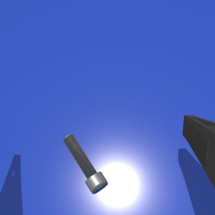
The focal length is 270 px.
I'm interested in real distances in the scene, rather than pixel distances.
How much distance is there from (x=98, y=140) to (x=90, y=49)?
0.08m

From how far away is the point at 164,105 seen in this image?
0.20 meters

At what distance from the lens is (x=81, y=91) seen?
8.11 inches

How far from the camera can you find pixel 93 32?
0.23 meters

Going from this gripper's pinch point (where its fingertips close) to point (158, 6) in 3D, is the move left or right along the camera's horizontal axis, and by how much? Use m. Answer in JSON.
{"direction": "right", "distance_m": 0.057}

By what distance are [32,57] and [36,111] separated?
4.8cm

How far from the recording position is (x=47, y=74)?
21.4 centimetres

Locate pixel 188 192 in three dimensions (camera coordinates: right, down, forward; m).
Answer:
(0.051, 0.053, 0.173)

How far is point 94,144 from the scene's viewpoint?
0.19 metres

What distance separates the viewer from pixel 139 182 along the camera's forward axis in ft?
0.58

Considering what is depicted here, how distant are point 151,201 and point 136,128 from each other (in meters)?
0.05

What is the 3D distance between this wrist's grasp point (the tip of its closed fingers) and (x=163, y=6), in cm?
14.3

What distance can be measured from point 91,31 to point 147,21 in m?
0.05

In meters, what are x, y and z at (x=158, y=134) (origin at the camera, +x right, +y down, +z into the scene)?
(0.034, 0.018, 0.189)

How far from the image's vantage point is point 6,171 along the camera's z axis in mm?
188

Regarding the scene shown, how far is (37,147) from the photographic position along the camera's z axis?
0.19 metres

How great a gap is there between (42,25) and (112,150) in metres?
0.12

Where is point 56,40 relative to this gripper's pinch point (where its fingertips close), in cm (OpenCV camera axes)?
(-2.8, -6.4, 8.7)

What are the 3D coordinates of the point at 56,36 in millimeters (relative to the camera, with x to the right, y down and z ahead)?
(-42, -60, 228)

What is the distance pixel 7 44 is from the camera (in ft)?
0.75

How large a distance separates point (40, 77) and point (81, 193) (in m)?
0.10
